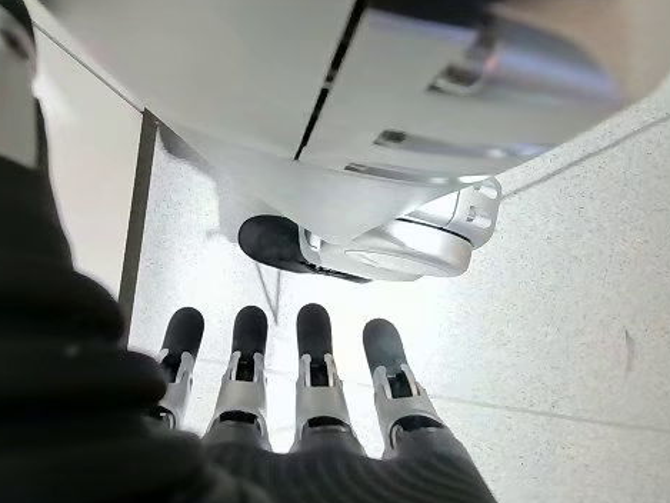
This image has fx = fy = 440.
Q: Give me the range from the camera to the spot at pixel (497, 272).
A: 58.6 cm
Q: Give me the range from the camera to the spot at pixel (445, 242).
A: 27.0 cm
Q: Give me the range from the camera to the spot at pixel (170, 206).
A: 54.4 cm
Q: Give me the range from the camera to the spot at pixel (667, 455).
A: 60.2 cm
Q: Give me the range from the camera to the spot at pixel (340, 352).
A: 56.6 cm
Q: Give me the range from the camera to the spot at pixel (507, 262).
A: 58.7 cm
